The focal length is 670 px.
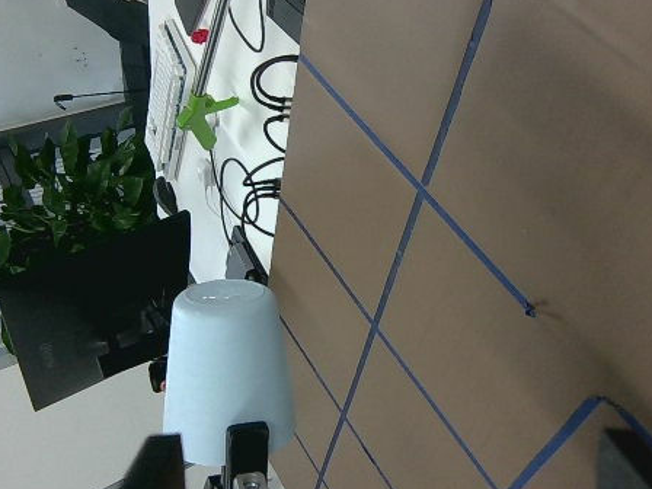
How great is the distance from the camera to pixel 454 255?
64.6 centimetres

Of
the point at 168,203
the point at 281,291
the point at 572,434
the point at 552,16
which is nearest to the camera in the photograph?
the point at 552,16

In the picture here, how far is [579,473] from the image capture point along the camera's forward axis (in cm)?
60.0

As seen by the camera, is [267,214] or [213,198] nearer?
[267,214]

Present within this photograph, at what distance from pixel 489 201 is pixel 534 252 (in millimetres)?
58

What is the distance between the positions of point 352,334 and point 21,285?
50.7 centimetres

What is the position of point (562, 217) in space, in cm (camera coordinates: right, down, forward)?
(18.1, -2.1, 51.2)

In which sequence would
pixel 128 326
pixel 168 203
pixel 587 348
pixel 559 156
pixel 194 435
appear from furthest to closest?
pixel 168 203
pixel 128 326
pixel 587 348
pixel 559 156
pixel 194 435

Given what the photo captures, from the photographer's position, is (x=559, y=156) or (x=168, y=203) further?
(x=168, y=203)

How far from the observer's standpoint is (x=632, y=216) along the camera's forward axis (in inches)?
17.99

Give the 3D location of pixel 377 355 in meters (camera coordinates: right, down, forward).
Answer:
(0.065, 0.140, 0.862)

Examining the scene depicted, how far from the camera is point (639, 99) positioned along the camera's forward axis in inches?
16.53

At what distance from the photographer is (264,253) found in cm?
122.6

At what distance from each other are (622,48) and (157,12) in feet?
3.638

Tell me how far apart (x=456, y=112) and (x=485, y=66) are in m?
0.058

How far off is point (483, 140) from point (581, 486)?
318 millimetres

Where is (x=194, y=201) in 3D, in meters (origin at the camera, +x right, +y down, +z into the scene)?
(-0.299, -0.098, 1.533)

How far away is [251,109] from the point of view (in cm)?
109.9

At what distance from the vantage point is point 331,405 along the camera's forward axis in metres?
1.058

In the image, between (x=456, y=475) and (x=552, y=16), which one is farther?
(x=456, y=475)

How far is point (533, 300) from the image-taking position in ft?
1.882

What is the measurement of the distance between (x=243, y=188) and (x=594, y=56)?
877 mm

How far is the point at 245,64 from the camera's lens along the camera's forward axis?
107.8cm
